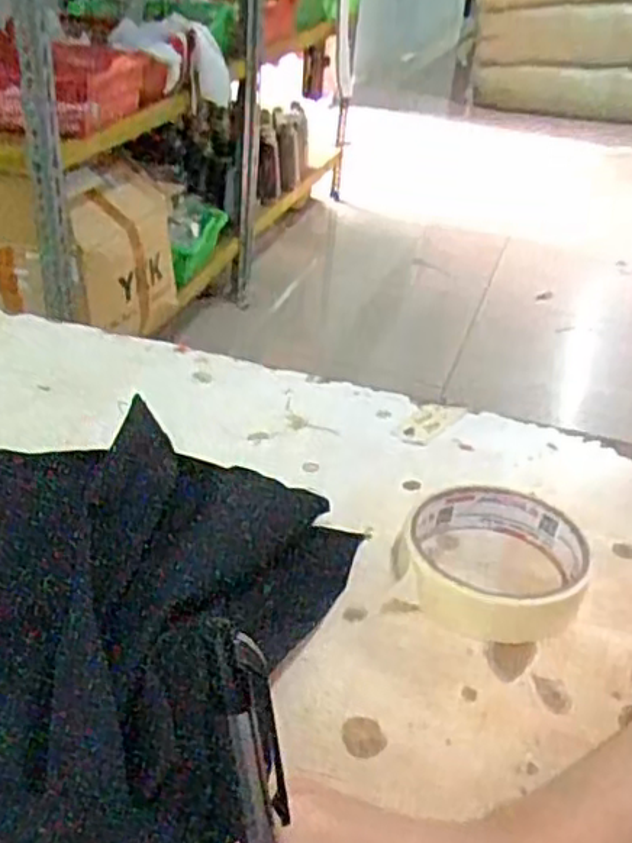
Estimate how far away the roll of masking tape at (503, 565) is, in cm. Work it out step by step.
Endpoints: (393, 565), (591, 565)
True size ≈ 9.4 cm
Size in pixels = 591 − 393 = 198 px
Focal length ≈ 840 px
Distance from the camera = focal length × true size / size in pixels = 840 × 9.4 / 198 = 39.9 cm
